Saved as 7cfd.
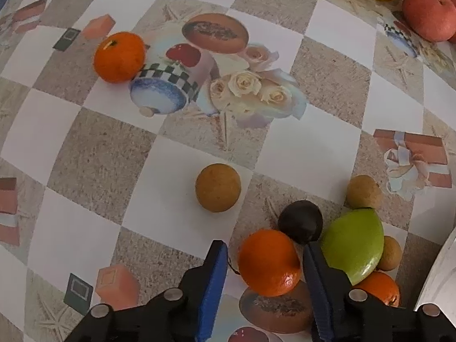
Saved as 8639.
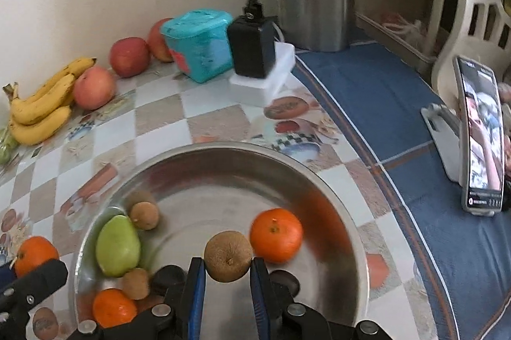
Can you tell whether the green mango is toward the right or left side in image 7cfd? right
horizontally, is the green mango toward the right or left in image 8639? left
